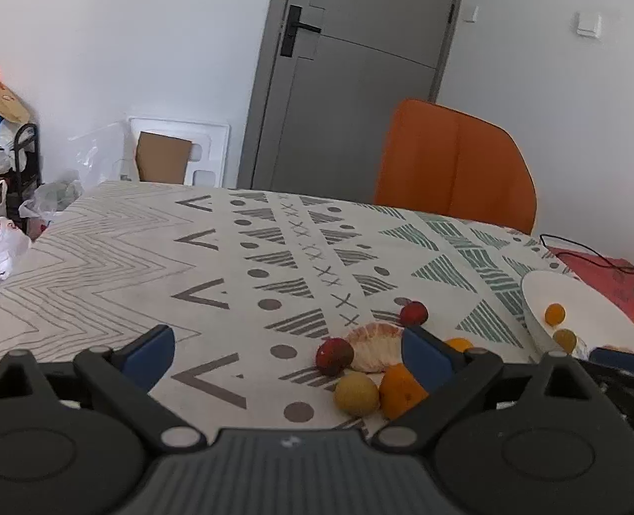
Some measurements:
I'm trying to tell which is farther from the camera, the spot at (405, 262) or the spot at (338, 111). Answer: The spot at (338, 111) is further.
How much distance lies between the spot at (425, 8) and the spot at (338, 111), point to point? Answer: roughly 0.68 m
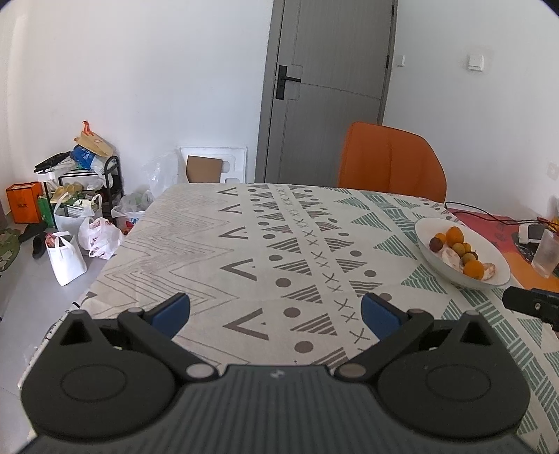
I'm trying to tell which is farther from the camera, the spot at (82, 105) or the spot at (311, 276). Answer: The spot at (82, 105) is further.
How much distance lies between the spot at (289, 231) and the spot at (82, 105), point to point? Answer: roughly 1.86 m
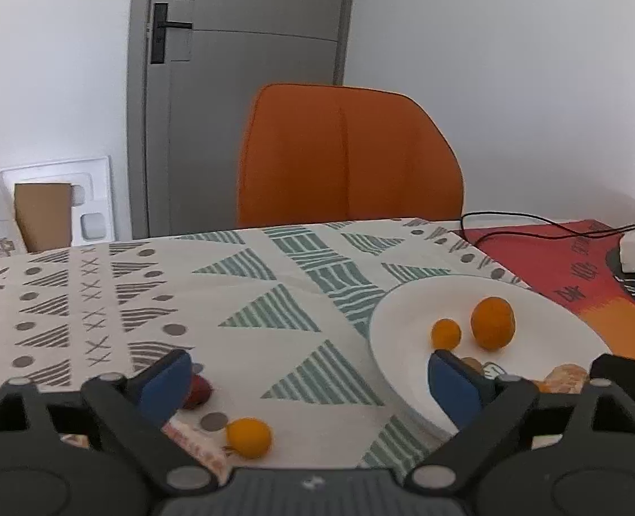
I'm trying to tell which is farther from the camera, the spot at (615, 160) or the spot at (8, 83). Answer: The spot at (8, 83) is further.
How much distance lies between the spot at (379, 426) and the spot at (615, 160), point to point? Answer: roughly 0.80 m
